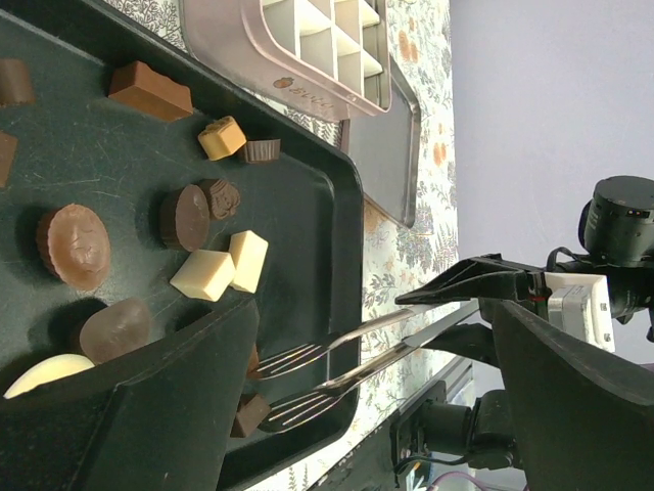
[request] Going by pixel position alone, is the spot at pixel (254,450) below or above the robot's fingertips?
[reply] In the photo, the spot at pixel (254,450) is below the robot's fingertips.
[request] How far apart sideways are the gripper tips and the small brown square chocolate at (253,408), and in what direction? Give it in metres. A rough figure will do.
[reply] Probably 0.08 m to the left.
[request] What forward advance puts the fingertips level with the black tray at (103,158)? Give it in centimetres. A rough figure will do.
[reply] Approximately 9 cm.
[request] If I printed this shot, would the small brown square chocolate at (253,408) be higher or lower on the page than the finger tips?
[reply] The small brown square chocolate at (253,408) is lower in the shot.
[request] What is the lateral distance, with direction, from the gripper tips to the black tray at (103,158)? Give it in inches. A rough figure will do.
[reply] My estimate is 5 in to the left.
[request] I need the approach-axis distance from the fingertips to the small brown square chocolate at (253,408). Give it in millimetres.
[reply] Something like 16 mm.
